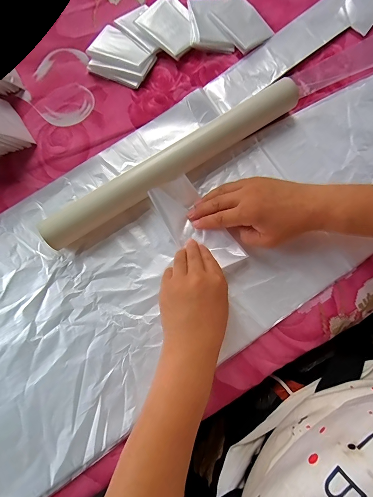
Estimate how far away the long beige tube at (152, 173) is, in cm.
31.9
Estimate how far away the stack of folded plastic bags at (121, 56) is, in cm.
37.2
